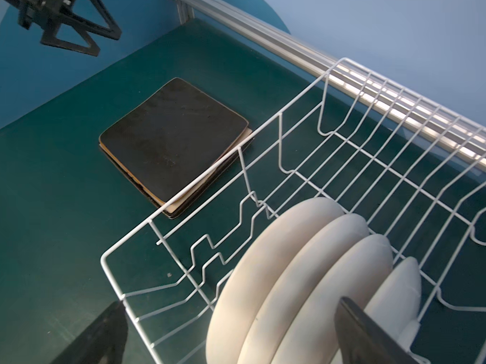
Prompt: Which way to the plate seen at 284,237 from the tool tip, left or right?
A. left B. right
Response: B

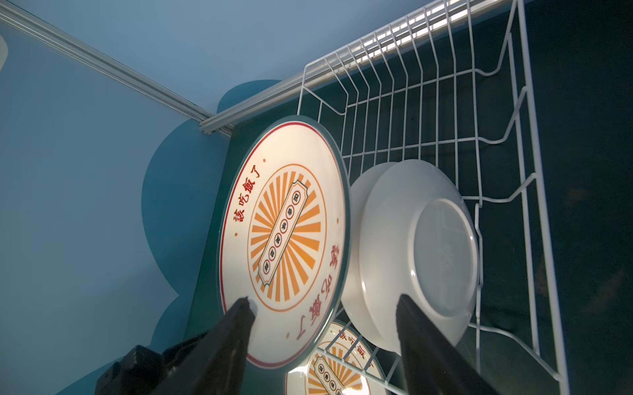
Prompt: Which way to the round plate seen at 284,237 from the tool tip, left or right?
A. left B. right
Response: A

